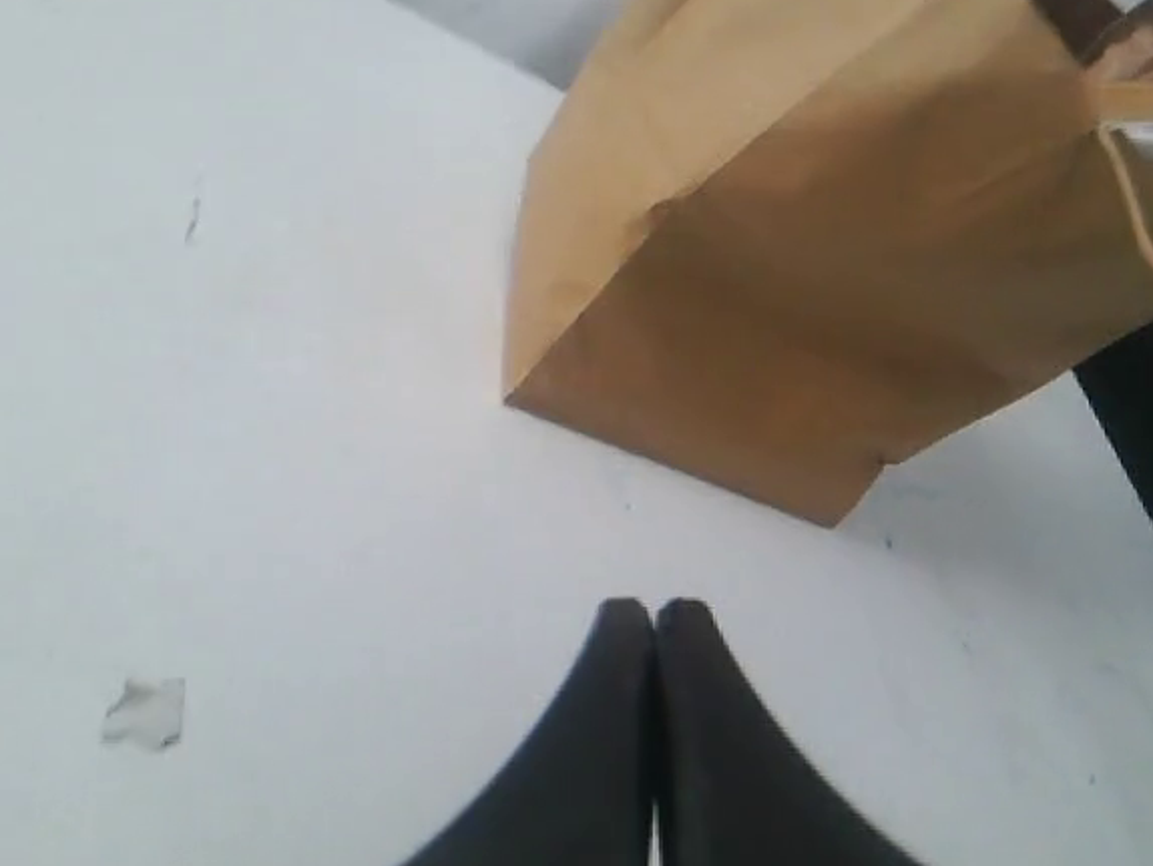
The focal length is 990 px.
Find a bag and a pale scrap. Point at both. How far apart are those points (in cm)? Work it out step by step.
Bag: pixel (844, 234), depth ≈ 38.6 cm
Pale scrap: pixel (145, 712), depth ≈ 28.1 cm
Gap in the image plane ≈ 26.7 cm
Depth gap = 38.6 − 28.1 = 10.5 cm
Total distance = √(gap in the image plane² + depth gap²) = √(26.7² + 10.5²) = 28.7 cm
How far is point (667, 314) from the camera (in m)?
0.41
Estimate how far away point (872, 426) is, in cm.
48.1
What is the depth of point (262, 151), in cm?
46.1
